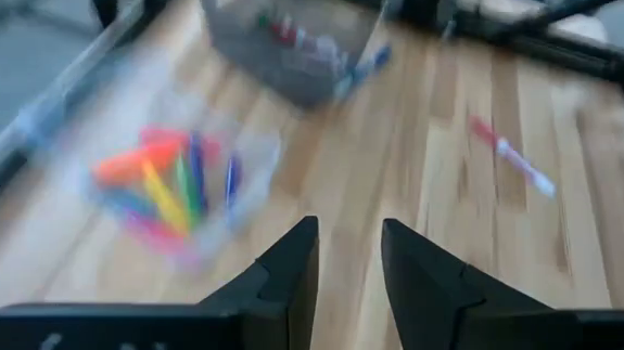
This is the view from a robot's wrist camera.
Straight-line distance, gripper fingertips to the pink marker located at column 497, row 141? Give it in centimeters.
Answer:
about 43.7 centimeters
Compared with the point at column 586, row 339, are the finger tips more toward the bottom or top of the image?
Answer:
top
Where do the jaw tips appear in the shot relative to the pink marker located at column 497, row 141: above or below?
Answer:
below
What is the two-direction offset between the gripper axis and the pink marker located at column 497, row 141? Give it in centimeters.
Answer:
22.4 centimeters to the right, 6.4 centimeters down
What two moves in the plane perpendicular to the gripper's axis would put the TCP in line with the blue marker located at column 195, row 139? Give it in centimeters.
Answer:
16.4 centimeters to the left, 4.6 centimeters down
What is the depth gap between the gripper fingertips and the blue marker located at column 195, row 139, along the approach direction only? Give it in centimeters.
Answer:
about 30.8 centimeters
